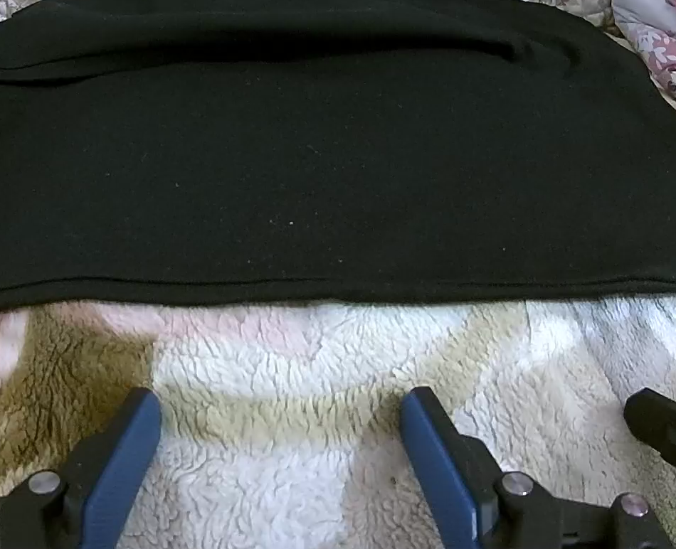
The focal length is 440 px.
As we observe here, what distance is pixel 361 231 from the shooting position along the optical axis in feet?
0.49

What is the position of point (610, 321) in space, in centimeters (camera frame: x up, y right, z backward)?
(-1.8, 11.1, -15.1)

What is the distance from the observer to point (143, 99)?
0.621 feet

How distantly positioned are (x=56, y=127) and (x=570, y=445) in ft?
0.82

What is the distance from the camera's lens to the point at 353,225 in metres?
0.15

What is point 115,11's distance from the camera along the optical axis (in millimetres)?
227

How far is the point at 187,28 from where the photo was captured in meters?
0.21

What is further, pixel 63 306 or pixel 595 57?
pixel 595 57

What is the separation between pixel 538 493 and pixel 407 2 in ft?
1.15

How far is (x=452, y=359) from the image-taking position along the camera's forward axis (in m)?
0.13

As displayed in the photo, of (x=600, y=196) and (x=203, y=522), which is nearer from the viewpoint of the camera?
(x=203, y=522)

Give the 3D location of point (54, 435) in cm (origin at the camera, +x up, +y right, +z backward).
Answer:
(-4.5, -7.7, -9.6)

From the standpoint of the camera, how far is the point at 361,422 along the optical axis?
114 millimetres

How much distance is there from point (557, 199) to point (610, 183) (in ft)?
0.17

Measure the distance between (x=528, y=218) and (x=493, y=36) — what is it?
0.584ft

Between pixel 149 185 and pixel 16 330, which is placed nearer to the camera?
pixel 16 330

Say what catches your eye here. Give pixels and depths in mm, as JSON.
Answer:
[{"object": "black knit pants", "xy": [270, 176], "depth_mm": 163}]

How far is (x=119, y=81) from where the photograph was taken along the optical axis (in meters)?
0.20
